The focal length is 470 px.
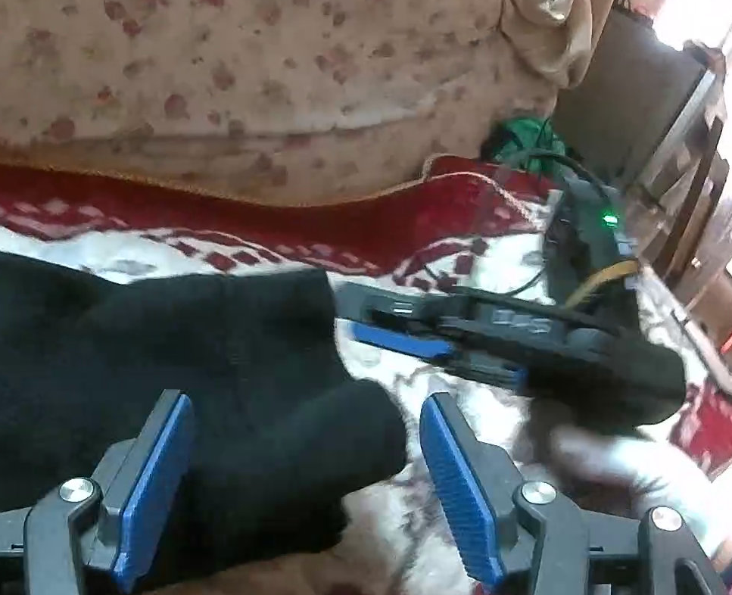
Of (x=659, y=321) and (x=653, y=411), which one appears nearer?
(x=653, y=411)

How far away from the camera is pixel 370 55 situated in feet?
1.866

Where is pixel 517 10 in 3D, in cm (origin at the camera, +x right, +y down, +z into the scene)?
(27.4, -48.0, 65.6)

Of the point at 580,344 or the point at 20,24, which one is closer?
the point at 580,344

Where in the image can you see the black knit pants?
[23, 371]

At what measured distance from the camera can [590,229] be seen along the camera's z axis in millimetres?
205

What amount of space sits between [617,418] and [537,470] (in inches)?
1.78

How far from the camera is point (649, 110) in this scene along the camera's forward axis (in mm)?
955

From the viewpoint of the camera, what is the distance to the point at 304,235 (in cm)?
50.6

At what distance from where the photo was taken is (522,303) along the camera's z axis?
0.183 metres

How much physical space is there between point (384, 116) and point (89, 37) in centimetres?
36.9

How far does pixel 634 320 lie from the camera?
0.189m

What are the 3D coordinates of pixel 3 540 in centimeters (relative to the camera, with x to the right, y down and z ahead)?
(-6.3, 4.5, 5.6)

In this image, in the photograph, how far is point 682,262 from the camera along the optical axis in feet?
3.632

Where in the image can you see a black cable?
(568, 162)

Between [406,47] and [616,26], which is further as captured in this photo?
[616,26]

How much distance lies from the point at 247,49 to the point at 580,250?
0.422 metres

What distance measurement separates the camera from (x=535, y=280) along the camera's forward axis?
1.628 ft

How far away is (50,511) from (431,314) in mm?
168

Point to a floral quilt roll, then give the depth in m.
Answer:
(160,7), 0.380 m
